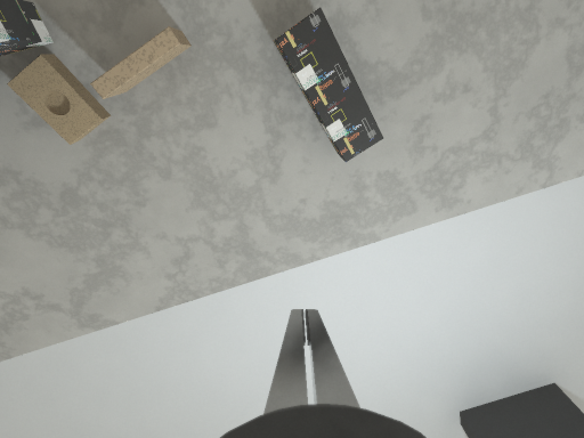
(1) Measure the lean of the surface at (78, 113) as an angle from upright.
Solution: 90 deg
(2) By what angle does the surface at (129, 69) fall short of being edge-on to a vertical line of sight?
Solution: 89 deg
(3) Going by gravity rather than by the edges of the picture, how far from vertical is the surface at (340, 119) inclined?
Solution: 90 deg
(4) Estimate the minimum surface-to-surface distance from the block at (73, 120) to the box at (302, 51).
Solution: 19.8cm
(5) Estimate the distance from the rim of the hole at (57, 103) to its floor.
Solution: 0.7cm
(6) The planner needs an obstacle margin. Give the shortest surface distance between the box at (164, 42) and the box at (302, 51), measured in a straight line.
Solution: 8.6cm
